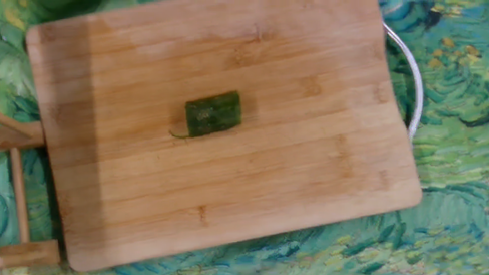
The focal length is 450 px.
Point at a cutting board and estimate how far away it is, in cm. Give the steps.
Location: (162, 195)
Endpoints: (48, 151), (390, 83)
Apparent size = √((390 − 48)² + (151 − 83)²) = 349 px
True size ≈ 33.1 cm
Depth = focal length × true size / apparent size = 450 × 33.1 / 349 = 42.7 cm
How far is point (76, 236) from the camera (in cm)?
42.6
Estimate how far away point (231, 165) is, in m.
0.428
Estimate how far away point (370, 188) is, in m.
0.427
